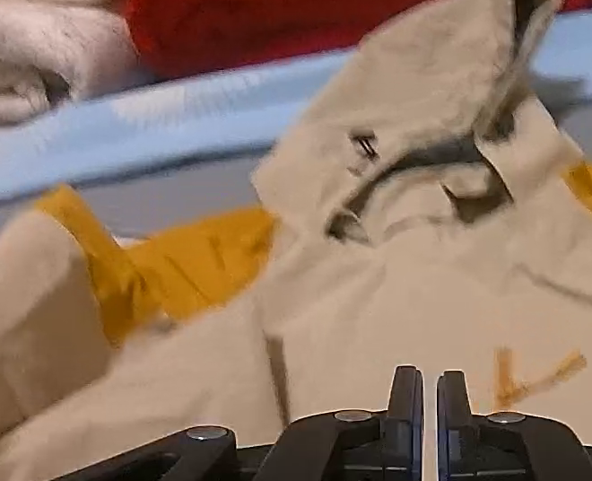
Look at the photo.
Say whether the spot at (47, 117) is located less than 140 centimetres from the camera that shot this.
Yes.
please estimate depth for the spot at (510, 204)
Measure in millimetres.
Somewhere near 434 millimetres.
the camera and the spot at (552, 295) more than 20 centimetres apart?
Yes.
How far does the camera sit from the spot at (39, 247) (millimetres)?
Roughly 405 millimetres.
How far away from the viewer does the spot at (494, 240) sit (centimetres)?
Maybe 42.7 centimetres.
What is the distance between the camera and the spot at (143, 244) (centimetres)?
Close to 57.4 centimetres.
